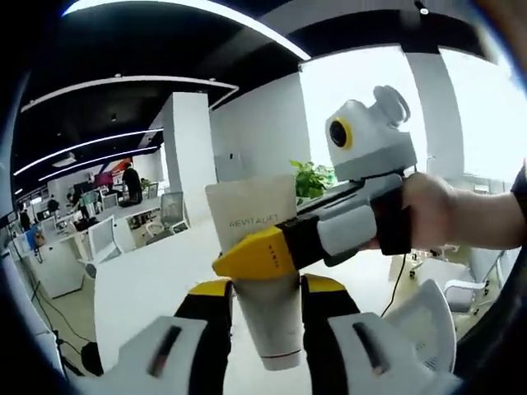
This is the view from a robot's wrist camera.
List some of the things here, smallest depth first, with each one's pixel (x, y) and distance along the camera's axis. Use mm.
1. green potted plant: [311, 183]; 1050 mm
2. gray mesh chair: [173, 220]; 1998 mm
3. white desk: [148, 205]; 2292 mm
4. white office chair: [152, 189]; 3281 mm

